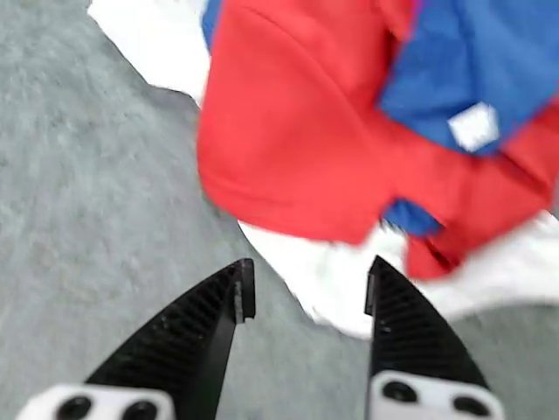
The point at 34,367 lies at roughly 23.2 cm from the camera.
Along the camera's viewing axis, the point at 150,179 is 23.2 cm out.
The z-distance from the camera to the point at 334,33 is 21.5 cm.
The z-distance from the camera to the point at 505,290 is 22.4 cm.
